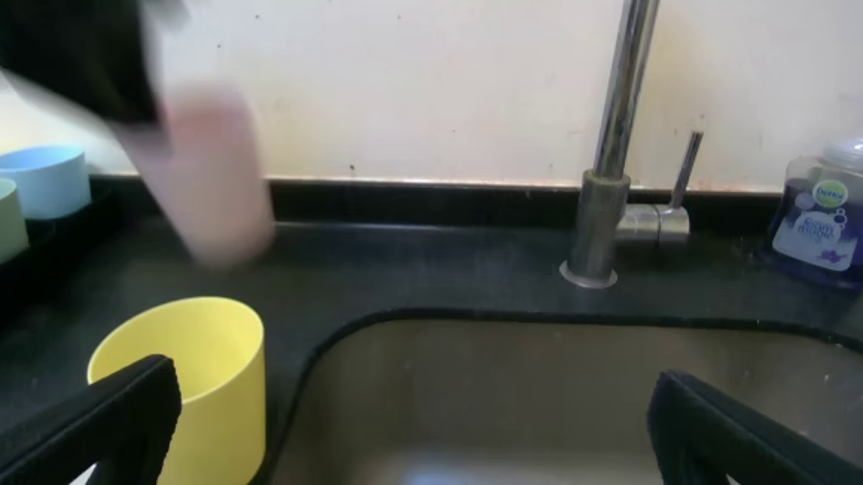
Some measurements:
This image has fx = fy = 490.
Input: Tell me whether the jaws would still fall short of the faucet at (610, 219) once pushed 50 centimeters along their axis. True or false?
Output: False.
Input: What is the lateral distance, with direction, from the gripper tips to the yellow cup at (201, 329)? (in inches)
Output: 4.6 inches left.
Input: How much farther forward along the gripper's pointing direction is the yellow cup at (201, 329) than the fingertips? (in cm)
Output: 12.3 centimeters.
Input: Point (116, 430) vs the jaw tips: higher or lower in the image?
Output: Lower.
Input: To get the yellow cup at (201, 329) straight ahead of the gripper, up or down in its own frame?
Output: Down.
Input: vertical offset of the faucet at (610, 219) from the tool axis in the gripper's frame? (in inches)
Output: 4.2 inches down.
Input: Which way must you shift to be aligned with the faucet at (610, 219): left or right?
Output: Right.
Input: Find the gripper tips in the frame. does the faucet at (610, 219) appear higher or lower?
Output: Higher.
